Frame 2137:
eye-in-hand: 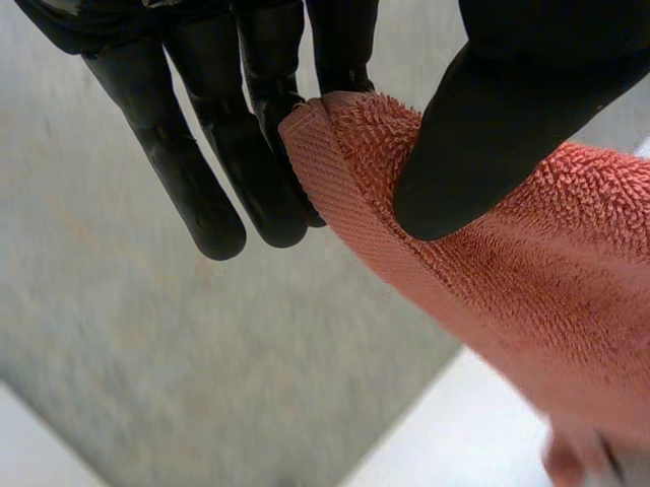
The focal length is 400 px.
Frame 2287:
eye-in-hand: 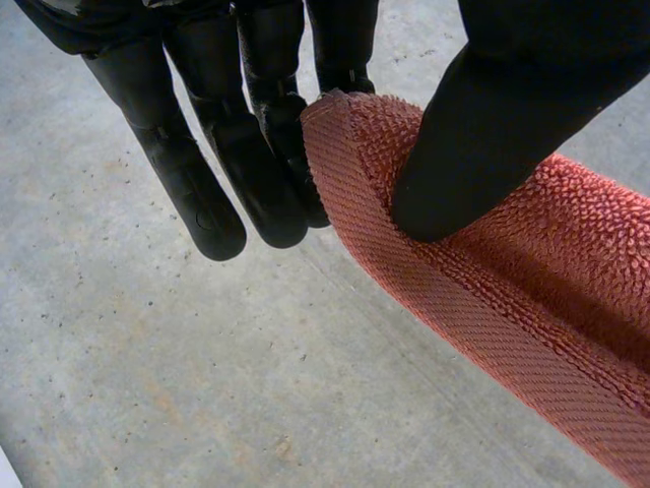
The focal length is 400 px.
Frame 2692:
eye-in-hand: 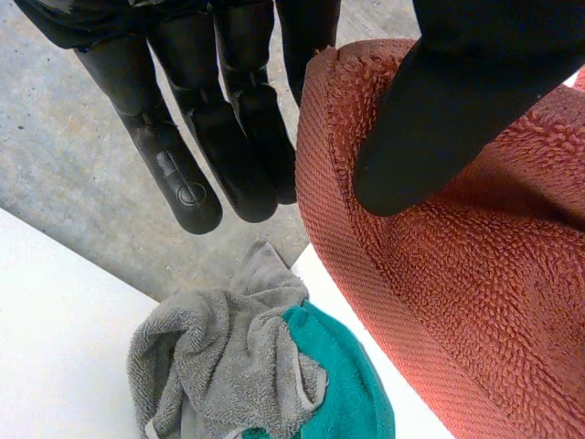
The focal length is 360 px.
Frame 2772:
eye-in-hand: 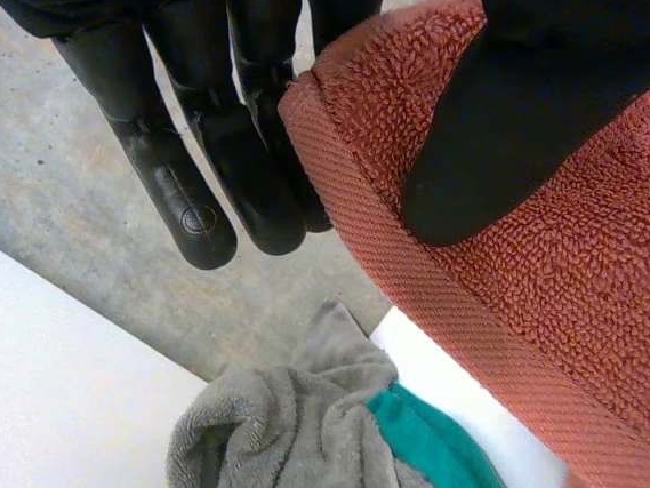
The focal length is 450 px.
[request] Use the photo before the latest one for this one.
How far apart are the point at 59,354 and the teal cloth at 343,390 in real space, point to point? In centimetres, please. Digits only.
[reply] 32.7
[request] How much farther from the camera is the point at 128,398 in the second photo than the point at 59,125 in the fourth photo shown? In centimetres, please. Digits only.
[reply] 9.8
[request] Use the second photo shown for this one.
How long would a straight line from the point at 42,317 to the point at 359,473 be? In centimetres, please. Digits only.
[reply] 59.7
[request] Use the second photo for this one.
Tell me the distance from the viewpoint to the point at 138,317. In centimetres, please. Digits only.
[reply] 69.4
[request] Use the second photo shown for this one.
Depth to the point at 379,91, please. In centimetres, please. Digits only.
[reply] 89.3
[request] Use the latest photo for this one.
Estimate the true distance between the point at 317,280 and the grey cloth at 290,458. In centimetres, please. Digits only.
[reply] 27.7
